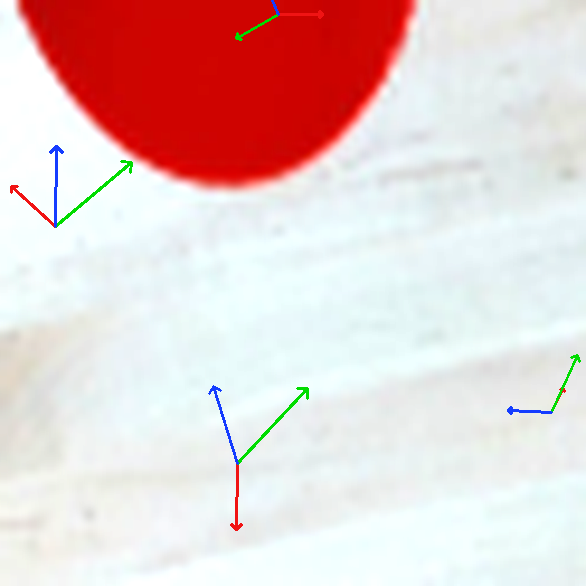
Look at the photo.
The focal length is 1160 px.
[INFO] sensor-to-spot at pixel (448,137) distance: 11.7 in
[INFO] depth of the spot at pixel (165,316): 12.3 in
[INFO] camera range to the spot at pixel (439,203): 11.9 in
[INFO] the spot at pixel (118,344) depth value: 12.4 in
